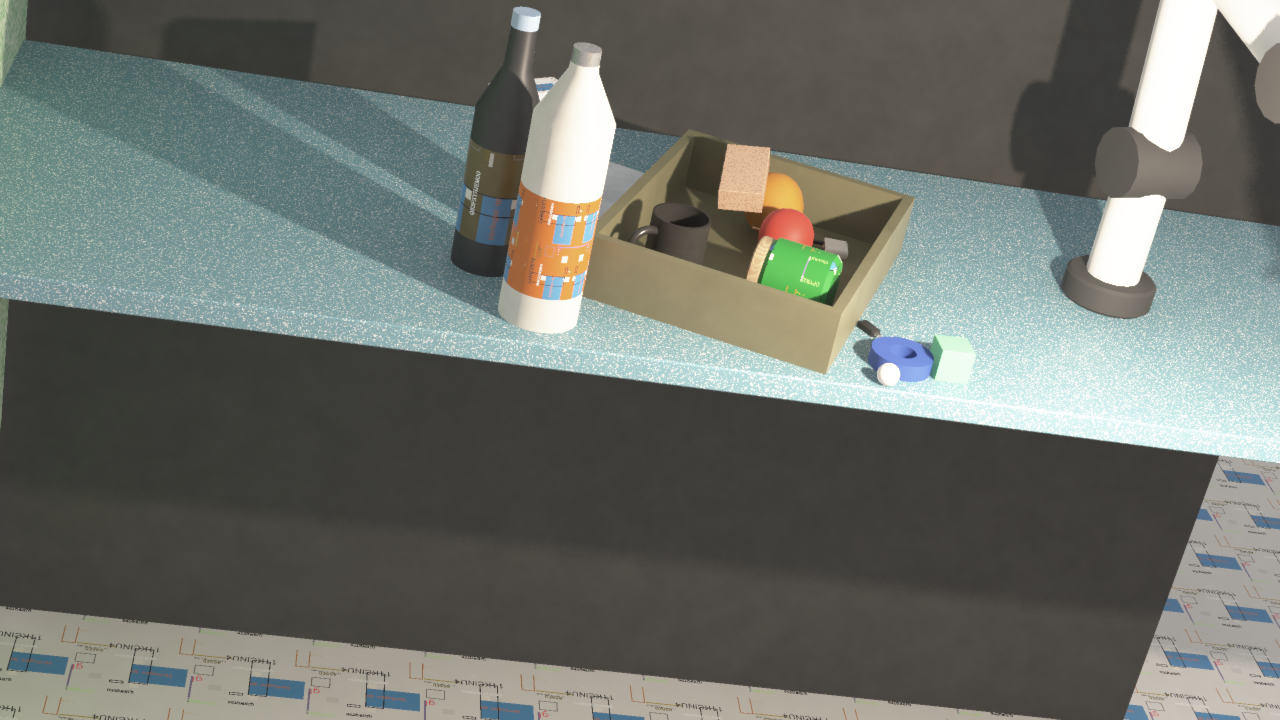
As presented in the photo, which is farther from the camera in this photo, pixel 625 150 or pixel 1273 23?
pixel 625 150

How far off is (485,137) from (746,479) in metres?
1.062

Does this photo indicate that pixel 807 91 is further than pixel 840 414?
No

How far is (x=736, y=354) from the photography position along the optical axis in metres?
2.362

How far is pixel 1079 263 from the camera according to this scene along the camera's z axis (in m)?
2.691

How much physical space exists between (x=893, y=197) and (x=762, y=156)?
180mm

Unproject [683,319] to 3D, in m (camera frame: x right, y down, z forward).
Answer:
(0.048, -0.045, 2.388)

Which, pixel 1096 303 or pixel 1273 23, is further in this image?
pixel 1096 303

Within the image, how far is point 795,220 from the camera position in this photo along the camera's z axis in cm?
255.0

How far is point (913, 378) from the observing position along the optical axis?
7.817ft

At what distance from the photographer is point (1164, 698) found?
3646mm

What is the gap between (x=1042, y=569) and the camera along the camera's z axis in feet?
11.105

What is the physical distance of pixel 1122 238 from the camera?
8.614ft

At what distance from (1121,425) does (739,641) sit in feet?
3.718

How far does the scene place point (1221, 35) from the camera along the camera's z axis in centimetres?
298.2

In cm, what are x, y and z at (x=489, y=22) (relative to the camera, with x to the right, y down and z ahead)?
(-20.2, -45.3, 288.6)

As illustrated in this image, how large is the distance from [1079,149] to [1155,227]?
17.11 inches
